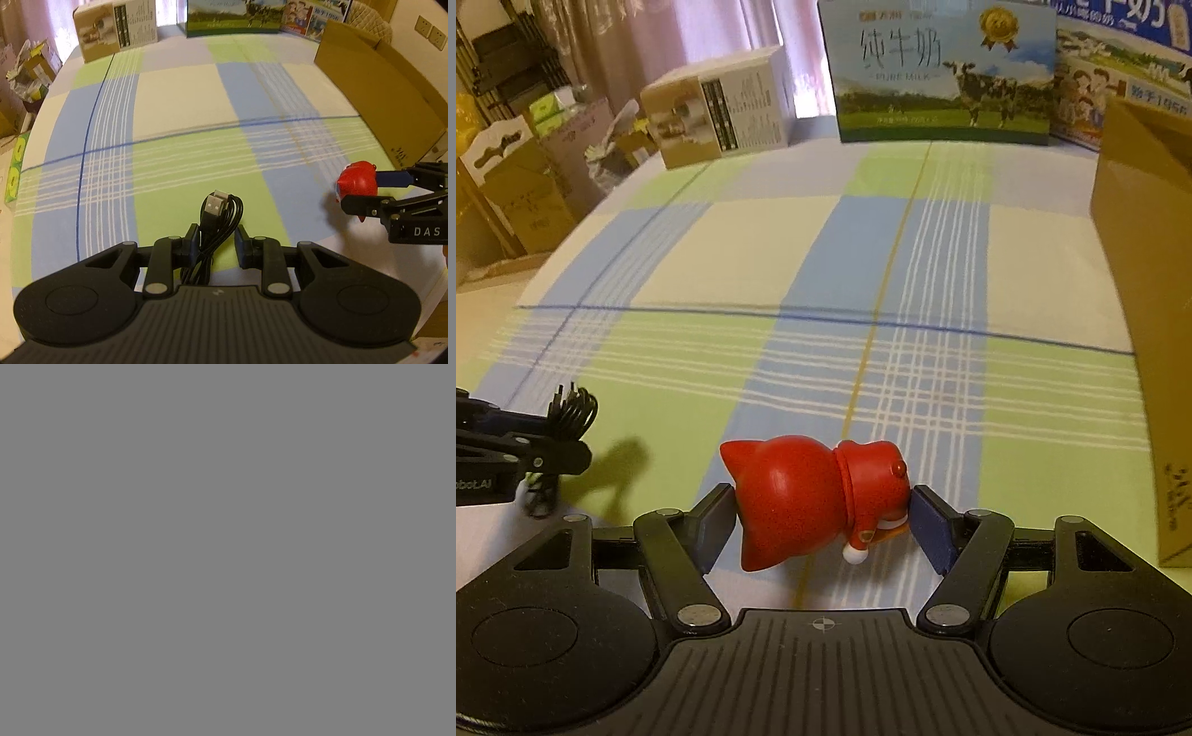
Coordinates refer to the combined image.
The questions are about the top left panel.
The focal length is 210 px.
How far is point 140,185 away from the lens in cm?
22.6

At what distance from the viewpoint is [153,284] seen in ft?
0.203

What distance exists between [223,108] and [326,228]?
216 mm

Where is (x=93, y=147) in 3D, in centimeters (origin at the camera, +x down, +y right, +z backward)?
(-4.2, -17.1, -24.8)

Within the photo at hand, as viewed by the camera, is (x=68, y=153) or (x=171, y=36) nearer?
(x=68, y=153)

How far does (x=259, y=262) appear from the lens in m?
0.099

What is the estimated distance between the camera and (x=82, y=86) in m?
0.316

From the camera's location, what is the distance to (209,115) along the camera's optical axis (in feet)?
0.950

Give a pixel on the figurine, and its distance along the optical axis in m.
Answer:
(357, 182), 0.164 m

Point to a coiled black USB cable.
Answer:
(221, 215)

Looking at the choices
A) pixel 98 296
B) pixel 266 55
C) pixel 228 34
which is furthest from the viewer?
pixel 228 34

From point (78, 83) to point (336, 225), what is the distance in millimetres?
505

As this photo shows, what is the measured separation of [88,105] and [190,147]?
20.4 cm

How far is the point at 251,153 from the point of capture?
0.261 m

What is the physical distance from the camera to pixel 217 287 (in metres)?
0.061

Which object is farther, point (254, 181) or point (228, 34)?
point (228, 34)

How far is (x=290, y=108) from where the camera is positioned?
0.314 metres

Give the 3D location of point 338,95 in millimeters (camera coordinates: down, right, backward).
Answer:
(-172, 249, -357)

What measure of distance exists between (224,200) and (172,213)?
0.264 feet
